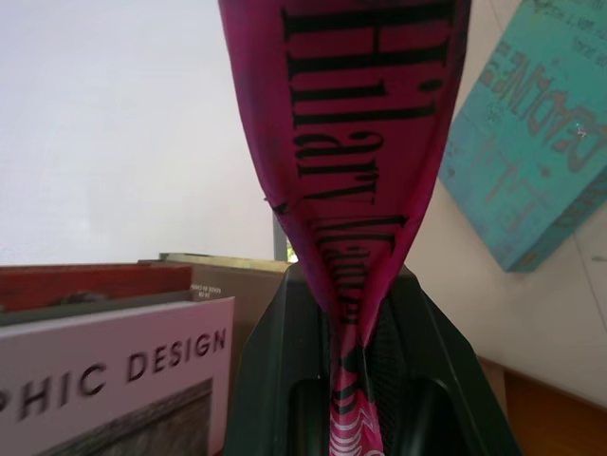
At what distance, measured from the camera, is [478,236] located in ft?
1.161

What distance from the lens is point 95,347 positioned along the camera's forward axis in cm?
13.4

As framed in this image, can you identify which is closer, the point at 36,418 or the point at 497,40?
the point at 36,418

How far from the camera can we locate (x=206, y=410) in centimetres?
19.7

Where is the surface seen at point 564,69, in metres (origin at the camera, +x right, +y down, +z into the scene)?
(0.195, -0.119, 0.277)

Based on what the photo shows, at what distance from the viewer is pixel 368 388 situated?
0.238 ft

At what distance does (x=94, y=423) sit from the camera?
13.4 centimetres

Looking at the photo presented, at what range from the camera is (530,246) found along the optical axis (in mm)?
308

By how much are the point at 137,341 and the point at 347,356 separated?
0.374 feet

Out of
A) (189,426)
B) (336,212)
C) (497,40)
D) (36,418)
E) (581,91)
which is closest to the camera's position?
(336,212)

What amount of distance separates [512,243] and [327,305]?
311 mm

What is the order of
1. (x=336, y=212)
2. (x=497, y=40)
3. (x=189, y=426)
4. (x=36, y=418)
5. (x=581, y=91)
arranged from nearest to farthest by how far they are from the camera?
(x=336, y=212) < (x=36, y=418) < (x=189, y=426) < (x=581, y=91) < (x=497, y=40)

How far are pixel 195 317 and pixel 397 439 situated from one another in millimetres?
143

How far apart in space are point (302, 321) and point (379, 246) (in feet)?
0.061

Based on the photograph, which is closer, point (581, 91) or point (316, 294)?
point (316, 294)

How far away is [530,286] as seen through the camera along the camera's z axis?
330 mm

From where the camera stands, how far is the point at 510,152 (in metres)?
0.319

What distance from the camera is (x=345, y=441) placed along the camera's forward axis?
0.079 m

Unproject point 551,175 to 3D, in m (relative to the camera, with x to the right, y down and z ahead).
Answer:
(0.191, -0.041, 0.285)

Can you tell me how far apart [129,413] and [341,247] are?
13.8 cm

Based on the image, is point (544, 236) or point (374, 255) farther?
point (544, 236)

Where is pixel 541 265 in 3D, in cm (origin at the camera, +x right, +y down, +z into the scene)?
(20.6, 3.2, 32.2)
